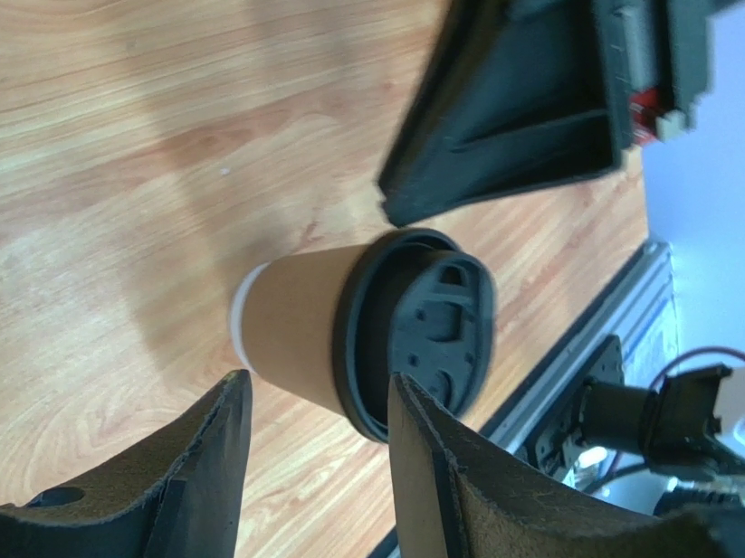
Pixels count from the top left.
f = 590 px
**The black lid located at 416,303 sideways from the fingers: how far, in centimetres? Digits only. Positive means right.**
3.5

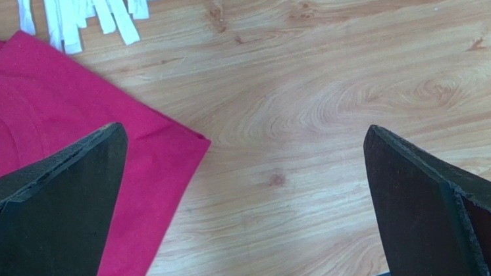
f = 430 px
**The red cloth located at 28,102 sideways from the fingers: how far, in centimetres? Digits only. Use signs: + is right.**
-19.2

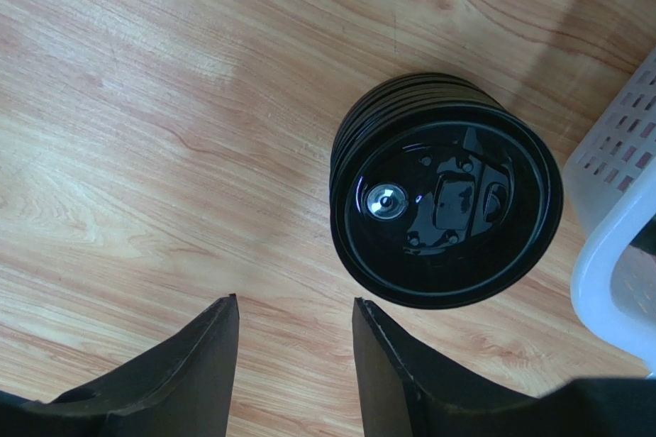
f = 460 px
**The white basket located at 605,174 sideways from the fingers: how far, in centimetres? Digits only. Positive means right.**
13.6

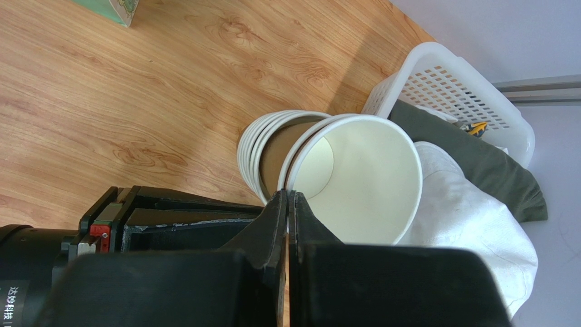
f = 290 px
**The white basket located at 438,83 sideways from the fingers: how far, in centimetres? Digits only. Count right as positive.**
19.8

